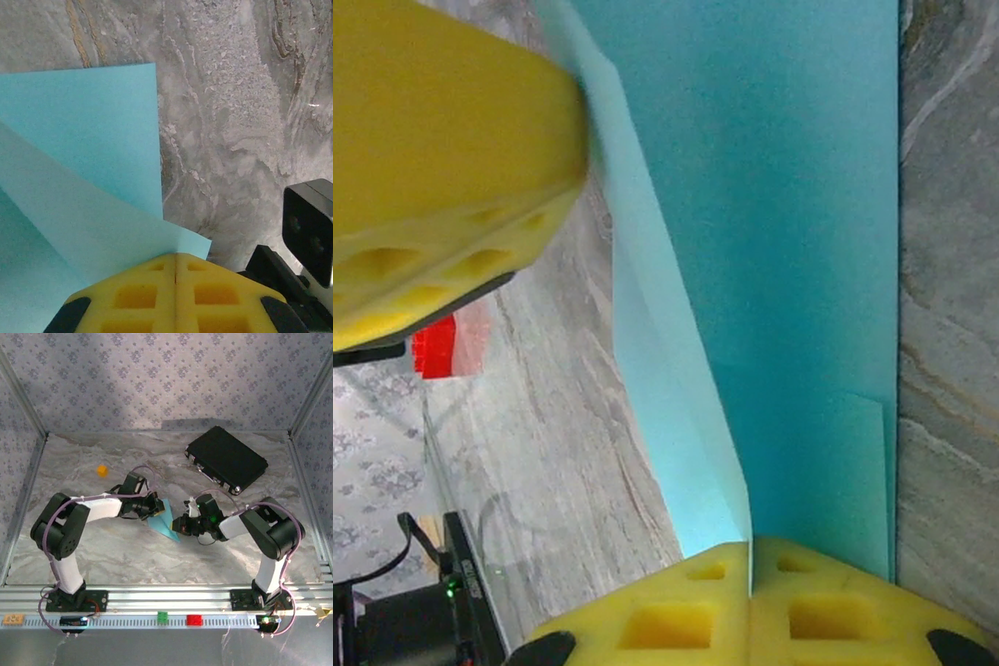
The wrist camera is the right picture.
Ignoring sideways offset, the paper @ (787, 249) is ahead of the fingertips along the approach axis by 1.6 centimetres.
